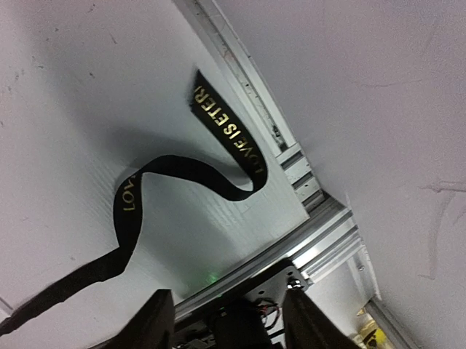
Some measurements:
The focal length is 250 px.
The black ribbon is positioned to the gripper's left.
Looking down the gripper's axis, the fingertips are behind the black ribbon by 13.5 centimeters.
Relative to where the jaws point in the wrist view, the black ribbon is 4.8 centimeters up.
